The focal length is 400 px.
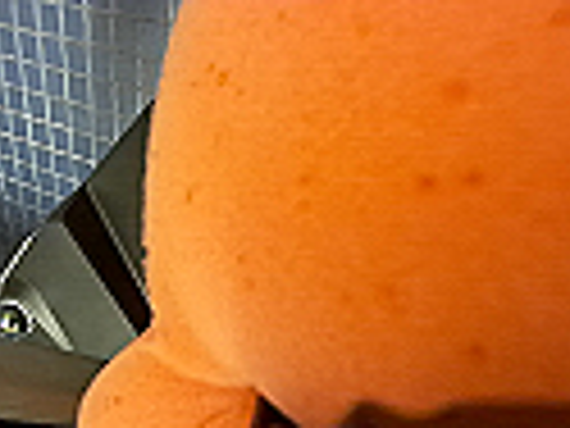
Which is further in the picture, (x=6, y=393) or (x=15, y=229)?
(x=15, y=229)

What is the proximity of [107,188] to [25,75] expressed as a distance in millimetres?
449

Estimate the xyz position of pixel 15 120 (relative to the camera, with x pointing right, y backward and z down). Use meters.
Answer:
(-0.529, -0.729, -0.185)

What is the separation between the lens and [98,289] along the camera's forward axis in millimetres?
407

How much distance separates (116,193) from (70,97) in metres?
0.371

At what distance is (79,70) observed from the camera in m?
0.635

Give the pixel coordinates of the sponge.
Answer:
[380,207]

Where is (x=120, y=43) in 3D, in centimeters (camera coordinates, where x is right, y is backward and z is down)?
(-25.3, -59.0, -26.4)

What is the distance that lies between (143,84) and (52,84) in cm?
20.0

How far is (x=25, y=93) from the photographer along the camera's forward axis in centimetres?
69.4

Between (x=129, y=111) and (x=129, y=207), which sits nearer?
(x=129, y=207)

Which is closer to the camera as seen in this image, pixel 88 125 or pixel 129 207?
pixel 129 207

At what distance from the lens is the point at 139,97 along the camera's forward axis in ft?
2.028

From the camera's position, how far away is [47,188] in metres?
0.774

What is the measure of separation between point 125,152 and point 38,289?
8.37 inches

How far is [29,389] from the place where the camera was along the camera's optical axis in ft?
0.606

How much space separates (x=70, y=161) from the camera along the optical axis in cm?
72.3

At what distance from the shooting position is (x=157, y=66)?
586 millimetres
